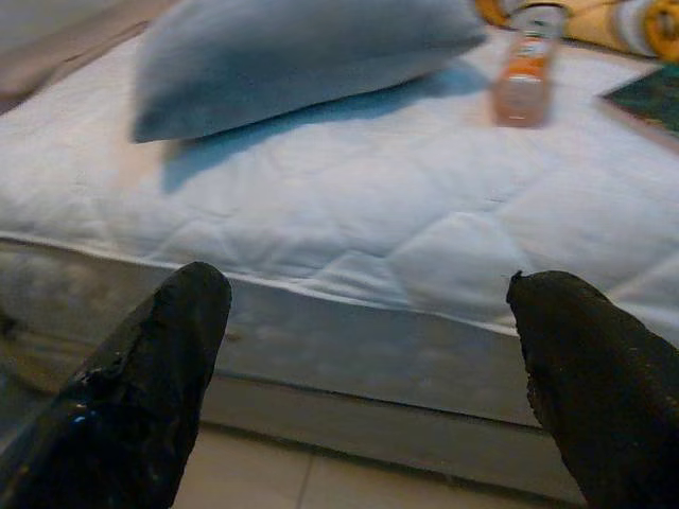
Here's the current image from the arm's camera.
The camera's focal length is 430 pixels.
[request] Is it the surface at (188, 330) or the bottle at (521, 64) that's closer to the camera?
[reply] surface at (188, 330)
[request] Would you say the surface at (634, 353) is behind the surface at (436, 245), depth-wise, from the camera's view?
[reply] No
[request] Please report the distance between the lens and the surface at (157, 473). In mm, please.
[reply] 64
